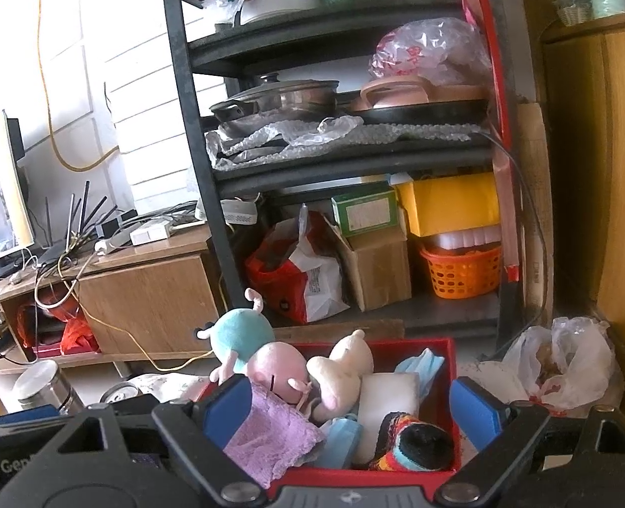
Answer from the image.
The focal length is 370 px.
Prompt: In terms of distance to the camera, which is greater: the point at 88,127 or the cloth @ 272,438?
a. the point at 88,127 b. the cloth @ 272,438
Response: a.

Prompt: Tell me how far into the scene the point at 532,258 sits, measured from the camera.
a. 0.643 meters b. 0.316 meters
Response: a.

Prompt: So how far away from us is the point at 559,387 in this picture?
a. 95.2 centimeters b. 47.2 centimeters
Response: b.

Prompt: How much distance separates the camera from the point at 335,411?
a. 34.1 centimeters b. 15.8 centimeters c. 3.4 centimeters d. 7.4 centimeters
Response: a.

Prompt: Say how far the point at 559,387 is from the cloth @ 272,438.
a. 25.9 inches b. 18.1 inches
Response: b.

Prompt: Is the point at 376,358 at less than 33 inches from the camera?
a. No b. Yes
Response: b.

